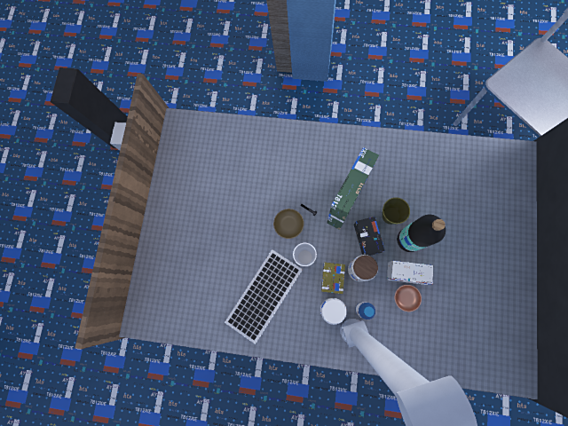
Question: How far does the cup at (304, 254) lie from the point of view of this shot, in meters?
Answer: Roughly 1.33 m from the viewpoint.

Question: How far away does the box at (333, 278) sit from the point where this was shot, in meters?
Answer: It's 1.26 m away.

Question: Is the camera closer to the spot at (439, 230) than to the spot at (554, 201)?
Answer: Yes

